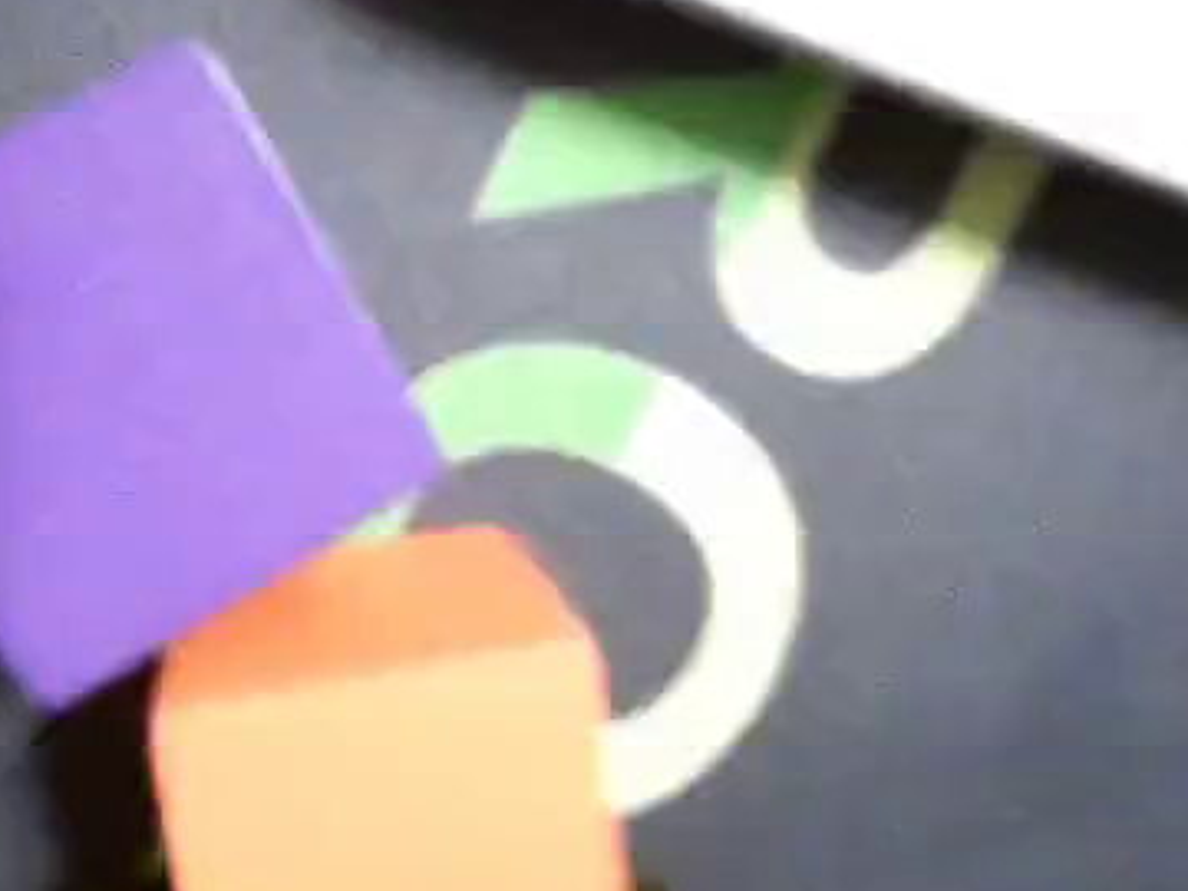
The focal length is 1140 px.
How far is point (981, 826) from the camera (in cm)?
11.2
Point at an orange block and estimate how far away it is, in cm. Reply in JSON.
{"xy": [397, 856], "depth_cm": 7.5}
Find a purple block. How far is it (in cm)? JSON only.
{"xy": [97, 361], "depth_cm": 6.4}
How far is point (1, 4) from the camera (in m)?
0.083
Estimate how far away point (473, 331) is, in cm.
9.5
